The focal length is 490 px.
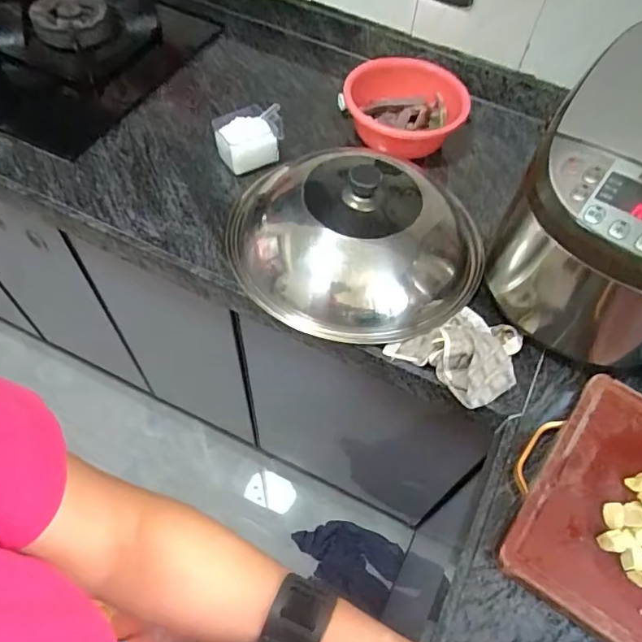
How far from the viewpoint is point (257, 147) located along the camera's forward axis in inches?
30.56

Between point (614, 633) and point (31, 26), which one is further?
point (31, 26)

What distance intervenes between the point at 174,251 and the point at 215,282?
8.0 centimetres

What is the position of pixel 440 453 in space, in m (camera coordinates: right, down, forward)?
(0.331, 0.371, 1.297)

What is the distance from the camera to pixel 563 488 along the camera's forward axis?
510 millimetres

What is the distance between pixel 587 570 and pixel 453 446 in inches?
32.87

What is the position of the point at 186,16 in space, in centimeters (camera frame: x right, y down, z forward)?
(-27.7, -61.4, 113.3)

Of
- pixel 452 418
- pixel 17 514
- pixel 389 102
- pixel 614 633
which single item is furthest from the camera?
pixel 452 418

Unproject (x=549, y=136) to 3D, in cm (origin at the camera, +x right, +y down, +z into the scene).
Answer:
(25.1, -19.5, 57.0)

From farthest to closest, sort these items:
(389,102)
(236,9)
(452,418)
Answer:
(452,418)
(236,9)
(389,102)

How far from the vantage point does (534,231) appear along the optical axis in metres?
0.615

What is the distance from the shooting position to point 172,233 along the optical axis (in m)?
0.736

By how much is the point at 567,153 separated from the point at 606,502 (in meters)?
0.374

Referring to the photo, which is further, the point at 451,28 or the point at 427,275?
the point at 451,28

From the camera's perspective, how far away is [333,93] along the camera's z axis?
101.3 cm

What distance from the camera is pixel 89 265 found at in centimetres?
92.7

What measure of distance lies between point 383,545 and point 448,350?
2.688 feet

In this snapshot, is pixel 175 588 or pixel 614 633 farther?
pixel 614 633

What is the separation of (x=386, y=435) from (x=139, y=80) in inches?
39.46

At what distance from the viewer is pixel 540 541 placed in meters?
0.476

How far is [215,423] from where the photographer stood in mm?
1313

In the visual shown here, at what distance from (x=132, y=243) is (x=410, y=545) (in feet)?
3.150

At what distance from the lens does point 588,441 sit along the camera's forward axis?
1.787 feet
